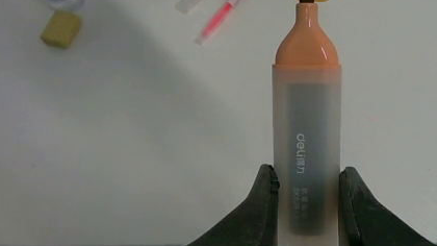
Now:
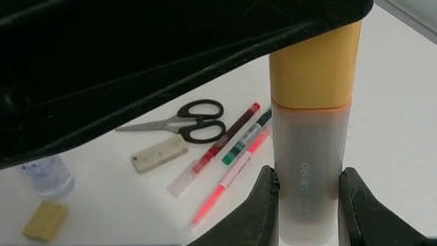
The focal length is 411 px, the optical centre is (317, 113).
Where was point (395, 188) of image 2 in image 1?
[400, 14]
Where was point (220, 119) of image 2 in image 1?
out of view
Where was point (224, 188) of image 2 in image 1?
[231, 6]
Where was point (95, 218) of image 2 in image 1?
[108, 29]
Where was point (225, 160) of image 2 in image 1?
out of view
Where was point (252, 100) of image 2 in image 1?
out of view
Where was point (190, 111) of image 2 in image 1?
out of view
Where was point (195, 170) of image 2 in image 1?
out of view
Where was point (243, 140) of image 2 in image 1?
out of view
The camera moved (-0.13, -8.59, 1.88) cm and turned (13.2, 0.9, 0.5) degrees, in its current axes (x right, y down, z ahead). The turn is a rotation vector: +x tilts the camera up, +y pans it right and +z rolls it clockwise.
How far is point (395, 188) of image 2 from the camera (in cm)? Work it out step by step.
Same point in image 1: (400, 14)
Lens distortion: small
With the camera's turn undone = (400, 14) rotated by (-13.2, -0.9, -0.5) degrees = (391, 110)
Shift in y = 110 - 188 = -78 px
Pixels from centre = 110 - 113 = -3 px
Depth = (focal length × move down - pixels from centre × move ahead) / shift = (411 × (-8.59) - (-3) × 1.88) / (-78) = (-3530.49 - (-5.64)) / (-78) = -3524.85 / (-78) = 45.2 cm
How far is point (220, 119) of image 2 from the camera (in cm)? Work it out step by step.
Same point in image 1: out of view, so can't triangulate
Depth ≈ 46.8 cm
